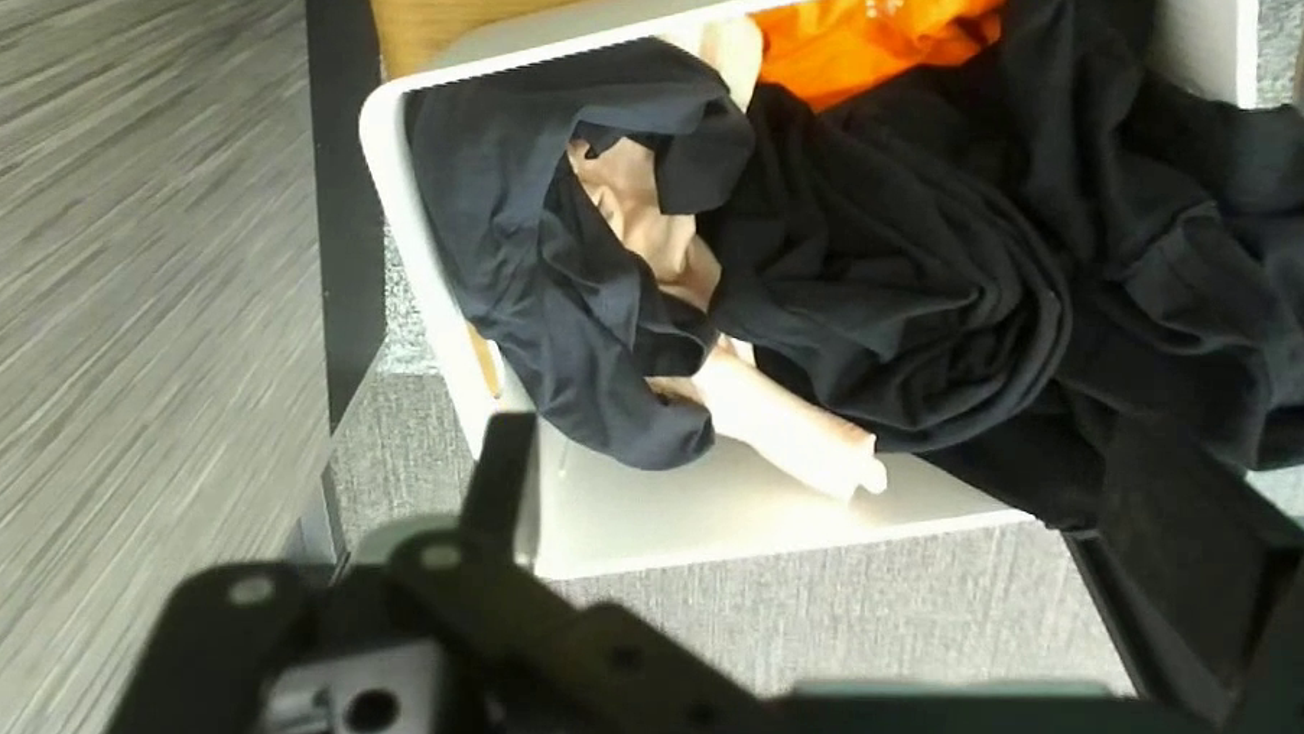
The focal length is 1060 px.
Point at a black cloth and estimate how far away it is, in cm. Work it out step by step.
Position in the image: (561, 299)
Endpoints: (560, 58), (654, 468)
Size in the image = sqrt((654 - 560)^2 + (468 - 58)^2) = 421 px
Actual size: about 21.0 cm
Distance = focal length * actual size / size in the image = 1060 * 21.0 / 421 = 52.9 cm
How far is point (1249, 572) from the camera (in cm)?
12.6
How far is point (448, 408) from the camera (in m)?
1.615
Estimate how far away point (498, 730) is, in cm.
9.9
